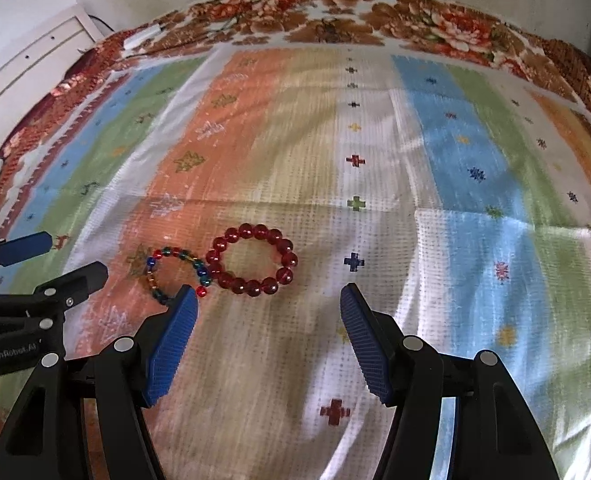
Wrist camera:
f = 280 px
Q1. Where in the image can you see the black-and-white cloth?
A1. Not in view

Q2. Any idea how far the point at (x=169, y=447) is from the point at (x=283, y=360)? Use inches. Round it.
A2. About 4 in

